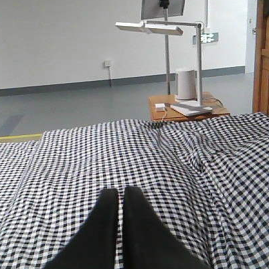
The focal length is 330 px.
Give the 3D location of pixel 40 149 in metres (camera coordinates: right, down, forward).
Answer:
(-0.367, 0.059, 1.299)

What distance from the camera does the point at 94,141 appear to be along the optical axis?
1.27m

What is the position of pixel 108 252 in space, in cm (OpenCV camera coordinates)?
(-0.6, 2.7, 7.6)

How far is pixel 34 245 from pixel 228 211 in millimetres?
474

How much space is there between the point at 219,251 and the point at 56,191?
470 millimetres

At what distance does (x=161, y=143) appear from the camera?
126.2 centimetres

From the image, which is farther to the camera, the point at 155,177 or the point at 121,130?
the point at 121,130

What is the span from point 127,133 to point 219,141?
1.150ft

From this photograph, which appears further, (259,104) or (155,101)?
(155,101)

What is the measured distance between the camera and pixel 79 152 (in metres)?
1.21

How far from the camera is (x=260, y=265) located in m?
0.69

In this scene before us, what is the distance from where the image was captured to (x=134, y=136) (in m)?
1.25

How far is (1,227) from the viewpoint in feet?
2.73

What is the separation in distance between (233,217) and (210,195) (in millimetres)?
102

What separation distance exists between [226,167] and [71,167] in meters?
0.50

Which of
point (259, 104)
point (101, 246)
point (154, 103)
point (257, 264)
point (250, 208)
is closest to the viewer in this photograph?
point (101, 246)

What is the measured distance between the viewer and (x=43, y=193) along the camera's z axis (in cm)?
94.6

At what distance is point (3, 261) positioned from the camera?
0.69m

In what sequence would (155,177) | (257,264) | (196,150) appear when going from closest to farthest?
(257,264), (155,177), (196,150)

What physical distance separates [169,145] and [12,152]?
2.215 ft

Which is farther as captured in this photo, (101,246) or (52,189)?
(52,189)

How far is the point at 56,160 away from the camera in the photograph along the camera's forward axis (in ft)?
3.87

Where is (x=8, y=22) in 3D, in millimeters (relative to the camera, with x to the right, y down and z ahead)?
(-1641, -1464, 4265)
